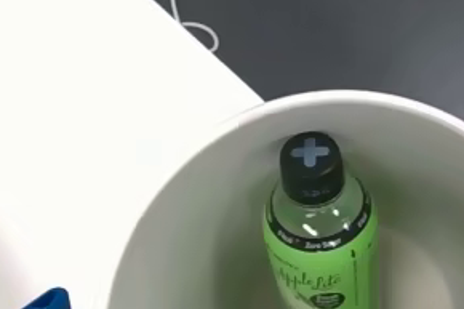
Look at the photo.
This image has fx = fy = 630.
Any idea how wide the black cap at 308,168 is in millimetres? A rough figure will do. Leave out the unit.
30

